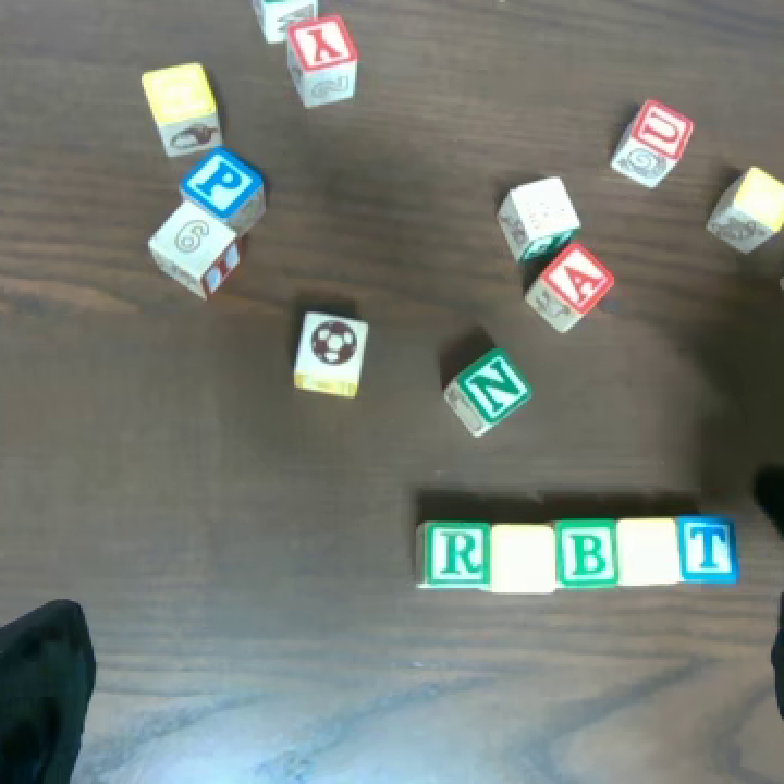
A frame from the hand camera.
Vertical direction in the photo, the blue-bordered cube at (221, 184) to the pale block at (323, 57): up.
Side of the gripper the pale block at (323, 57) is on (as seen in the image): left
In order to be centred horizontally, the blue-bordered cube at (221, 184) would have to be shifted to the right.
